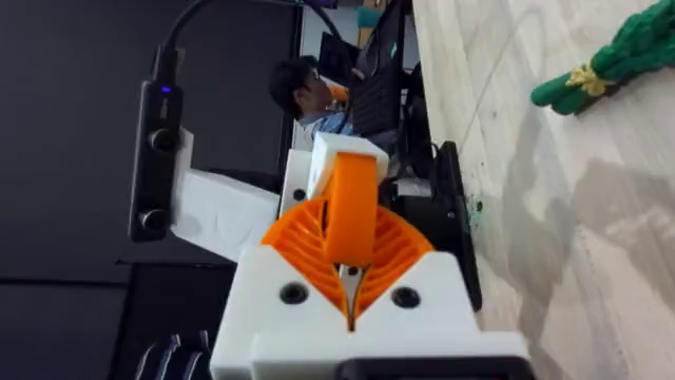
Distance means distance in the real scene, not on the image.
1. Any idea how far the point at [494, 198] is from the point at [100, 317]? Round it.
About 2.9 m.
2. Give a pixel on the dark green toy, and its distance along the optical axis in metres.
[611, 63], 0.2 m
3. Camera distance of the point at [47, 140]? Round it.
About 2.5 m.
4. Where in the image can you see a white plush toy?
No white plush toy visible.
